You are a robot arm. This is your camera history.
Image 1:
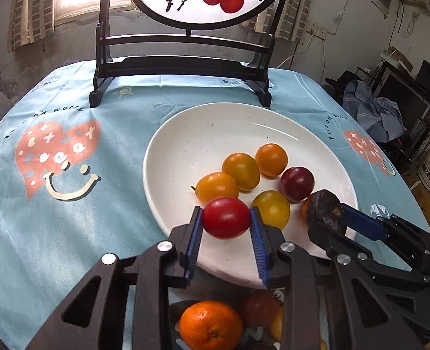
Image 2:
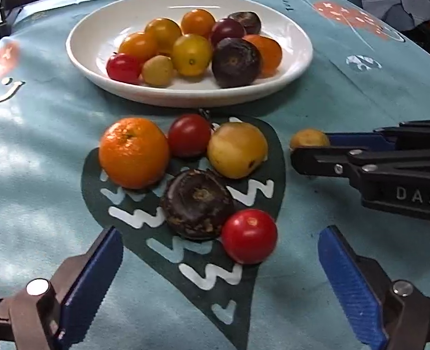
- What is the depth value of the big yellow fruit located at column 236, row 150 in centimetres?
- ~18.2cm
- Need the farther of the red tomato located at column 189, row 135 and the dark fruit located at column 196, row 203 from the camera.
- The red tomato
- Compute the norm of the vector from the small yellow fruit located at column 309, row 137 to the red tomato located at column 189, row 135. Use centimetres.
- ~8.0cm
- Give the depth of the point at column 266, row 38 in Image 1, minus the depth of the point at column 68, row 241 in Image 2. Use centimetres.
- 15.4cm
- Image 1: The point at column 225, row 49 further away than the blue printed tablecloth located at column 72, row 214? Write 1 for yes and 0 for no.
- 1
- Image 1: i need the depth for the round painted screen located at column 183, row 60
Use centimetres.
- ~32.5cm
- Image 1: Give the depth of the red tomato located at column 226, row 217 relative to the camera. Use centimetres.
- ~11.1cm
